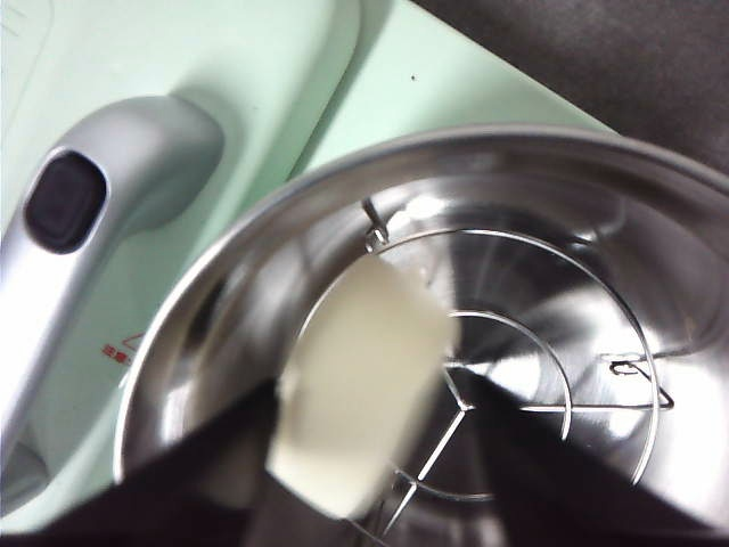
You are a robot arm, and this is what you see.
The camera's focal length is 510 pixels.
Which has more distance from the camera: the spot at (x=591, y=341) or the smooth bun seen at (x=359, y=389)? spot at (x=591, y=341)
Which has more distance from the camera: the spot at (x=375, y=308) or the spot at (x=136, y=345)? spot at (x=136, y=345)
Which has more distance from the camera: the spot at (x=172, y=457) or the spot at (x=194, y=109)? spot at (x=194, y=109)
Taking 23 centimetres as the threshold, is the spot at (x=542, y=308) beyond it from the camera? no
How far back from the lens is the spot at (x=259, y=34) in centimeters? No need to be exact. Just the number. 13
